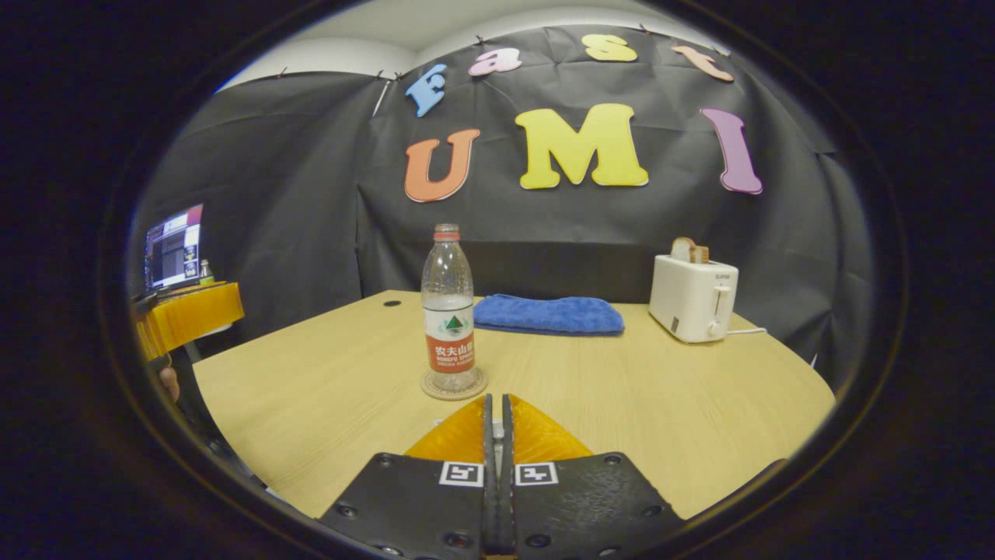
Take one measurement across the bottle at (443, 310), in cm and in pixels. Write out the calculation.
Real span ≈ 5.6 cm
Edges: (424, 312), (472, 309)
Span in pixels = √((472 − 424)² + (312 − 309)²) = 48 px
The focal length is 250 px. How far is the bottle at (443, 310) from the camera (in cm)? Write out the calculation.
Distance from the camera = focal length × real span ÷ span in pixels = 250 × 5.6 ÷ 48 = 29.2 cm
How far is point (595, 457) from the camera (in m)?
0.065
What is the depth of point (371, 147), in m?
0.949
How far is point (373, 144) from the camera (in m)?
0.944
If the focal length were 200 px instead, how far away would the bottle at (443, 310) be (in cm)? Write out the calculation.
Distance from the camera = focal length × real span ÷ span in pixels = 200 × 5.6 ÷ 48 = 23.3 cm
